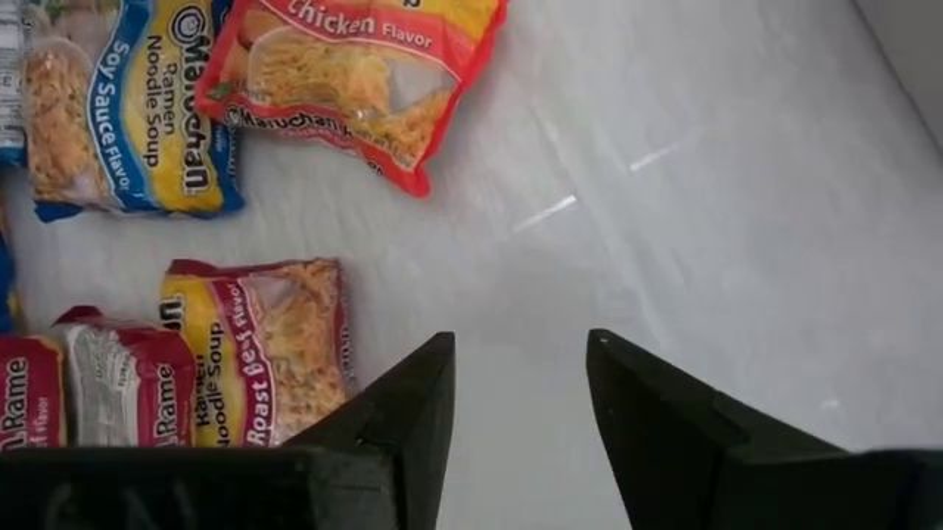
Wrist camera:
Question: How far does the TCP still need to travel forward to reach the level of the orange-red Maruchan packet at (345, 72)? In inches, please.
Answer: 5.4

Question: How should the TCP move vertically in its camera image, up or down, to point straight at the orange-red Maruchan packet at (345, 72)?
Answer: up

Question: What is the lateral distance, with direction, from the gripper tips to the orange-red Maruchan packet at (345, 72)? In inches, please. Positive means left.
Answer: +2.7

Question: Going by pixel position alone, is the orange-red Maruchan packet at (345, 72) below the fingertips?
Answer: no

